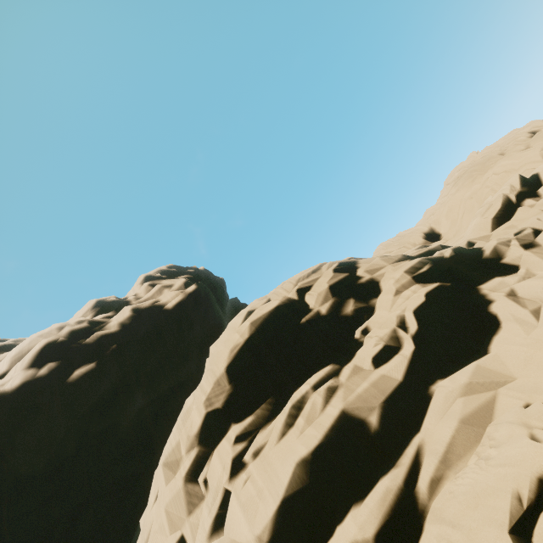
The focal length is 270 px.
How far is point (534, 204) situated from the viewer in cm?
1602

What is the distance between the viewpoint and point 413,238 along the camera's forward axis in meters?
30.8

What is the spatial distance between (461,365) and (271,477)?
797 centimetres

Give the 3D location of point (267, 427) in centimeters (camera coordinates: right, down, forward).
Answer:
(-15, 591, 1031)

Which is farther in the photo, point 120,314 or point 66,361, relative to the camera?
point 120,314

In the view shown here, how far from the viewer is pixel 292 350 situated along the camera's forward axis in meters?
12.7

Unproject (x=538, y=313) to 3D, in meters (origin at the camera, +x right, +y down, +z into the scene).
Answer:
(10.14, 1.60, 10.32)

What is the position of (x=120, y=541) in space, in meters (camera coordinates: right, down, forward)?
(-9.58, 17.18, 17.27)

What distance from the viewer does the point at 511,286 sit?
39.0 feet

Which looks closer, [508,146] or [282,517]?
[282,517]

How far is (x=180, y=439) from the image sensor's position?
37.7 feet

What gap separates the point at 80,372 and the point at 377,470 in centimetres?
2416

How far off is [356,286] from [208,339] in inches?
827

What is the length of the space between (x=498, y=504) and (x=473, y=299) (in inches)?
337

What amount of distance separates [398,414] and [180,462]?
8.76 meters

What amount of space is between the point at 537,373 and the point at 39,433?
2924 centimetres

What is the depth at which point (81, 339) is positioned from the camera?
26.3 meters

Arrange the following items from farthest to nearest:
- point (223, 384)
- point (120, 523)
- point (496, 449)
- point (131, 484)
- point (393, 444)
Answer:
point (131, 484), point (120, 523), point (223, 384), point (393, 444), point (496, 449)

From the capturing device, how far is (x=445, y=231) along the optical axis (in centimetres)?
2995

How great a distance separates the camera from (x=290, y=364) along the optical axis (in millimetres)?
12297

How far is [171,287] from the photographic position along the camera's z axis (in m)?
34.9

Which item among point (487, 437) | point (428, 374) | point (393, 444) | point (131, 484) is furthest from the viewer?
point (131, 484)

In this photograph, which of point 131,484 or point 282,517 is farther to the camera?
point 131,484
